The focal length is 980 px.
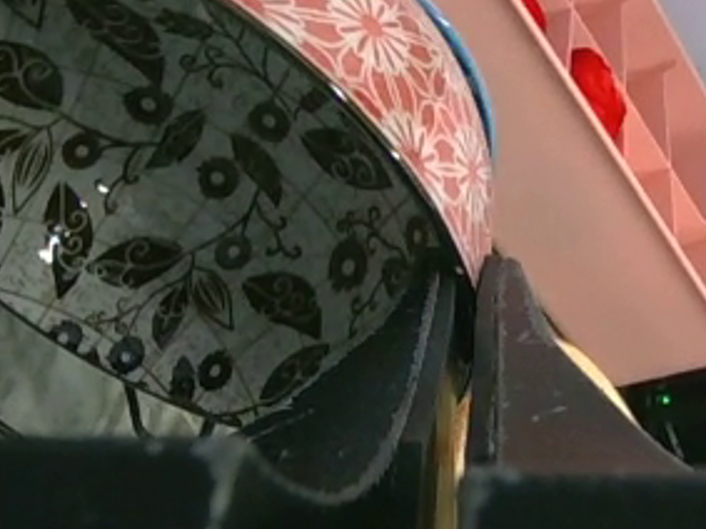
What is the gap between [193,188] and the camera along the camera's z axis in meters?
0.20

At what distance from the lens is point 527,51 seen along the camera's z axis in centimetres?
38.0

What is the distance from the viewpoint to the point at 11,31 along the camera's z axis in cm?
18.5

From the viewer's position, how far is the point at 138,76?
196mm

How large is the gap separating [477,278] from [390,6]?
0.04m

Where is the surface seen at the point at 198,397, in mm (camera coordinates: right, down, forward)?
(-30, 26, 205)

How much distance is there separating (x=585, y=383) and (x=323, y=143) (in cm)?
10.8

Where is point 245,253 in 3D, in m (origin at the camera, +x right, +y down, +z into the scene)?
(-0.021, -0.003, 0.205)

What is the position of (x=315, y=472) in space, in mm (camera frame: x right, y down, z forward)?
(-2, 14, 72)

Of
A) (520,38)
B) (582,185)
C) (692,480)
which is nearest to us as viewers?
(692,480)

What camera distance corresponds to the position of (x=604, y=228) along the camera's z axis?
0.44 metres

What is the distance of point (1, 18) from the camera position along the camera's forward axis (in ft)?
0.60

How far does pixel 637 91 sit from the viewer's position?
24.13 inches

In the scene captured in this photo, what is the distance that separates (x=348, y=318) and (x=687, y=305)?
0.31m

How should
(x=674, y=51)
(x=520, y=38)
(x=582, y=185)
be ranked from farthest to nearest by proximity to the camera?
(x=674, y=51)
(x=582, y=185)
(x=520, y=38)

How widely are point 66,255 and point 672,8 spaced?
57.8cm

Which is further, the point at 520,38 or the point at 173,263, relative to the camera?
the point at 520,38

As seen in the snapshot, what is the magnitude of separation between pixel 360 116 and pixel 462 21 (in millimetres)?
276

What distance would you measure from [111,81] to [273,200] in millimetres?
39

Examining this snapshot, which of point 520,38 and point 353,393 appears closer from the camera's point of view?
point 353,393

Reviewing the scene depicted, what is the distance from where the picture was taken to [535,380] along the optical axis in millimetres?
92

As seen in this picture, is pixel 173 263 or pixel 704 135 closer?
pixel 173 263

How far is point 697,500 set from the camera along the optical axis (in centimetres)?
3.2
